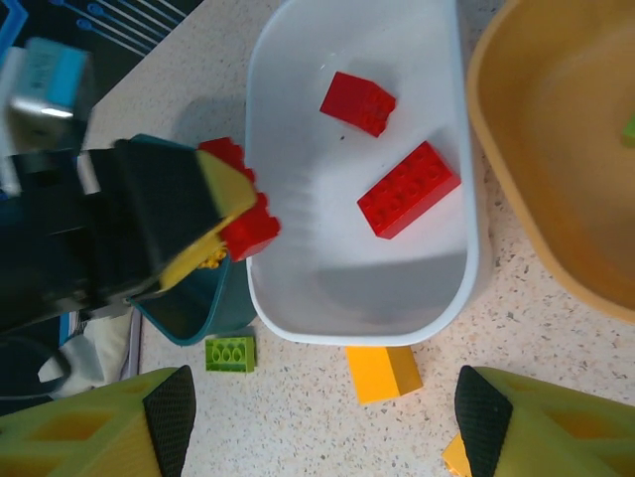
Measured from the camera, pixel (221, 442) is 0.379 m away.
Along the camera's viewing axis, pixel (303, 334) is 0.242 m out.
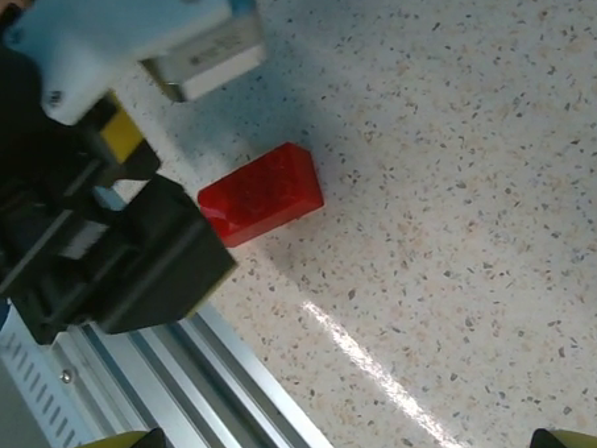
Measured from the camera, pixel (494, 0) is 0.229 m away.
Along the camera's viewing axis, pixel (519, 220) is 0.209 m out.
